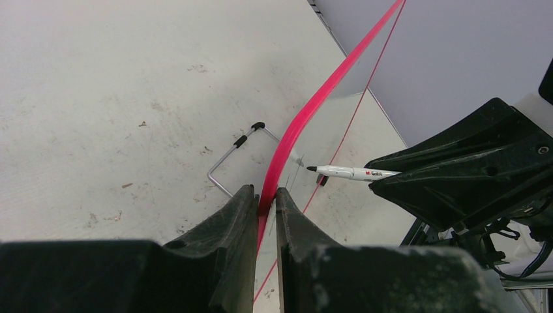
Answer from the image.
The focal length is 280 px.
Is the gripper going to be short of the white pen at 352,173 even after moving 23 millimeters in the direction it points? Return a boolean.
true

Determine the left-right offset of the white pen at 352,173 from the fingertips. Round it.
right by 6 centimeters

